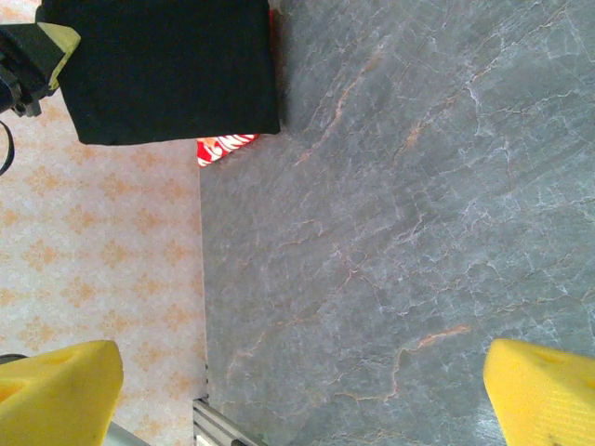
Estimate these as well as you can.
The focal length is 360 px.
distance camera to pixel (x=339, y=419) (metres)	0.399
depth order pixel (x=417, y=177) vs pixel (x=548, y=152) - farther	pixel (x=417, y=177)
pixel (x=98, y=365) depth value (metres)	0.084
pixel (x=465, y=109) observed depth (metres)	0.285
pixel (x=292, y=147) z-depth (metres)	0.485
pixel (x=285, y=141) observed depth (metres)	0.498
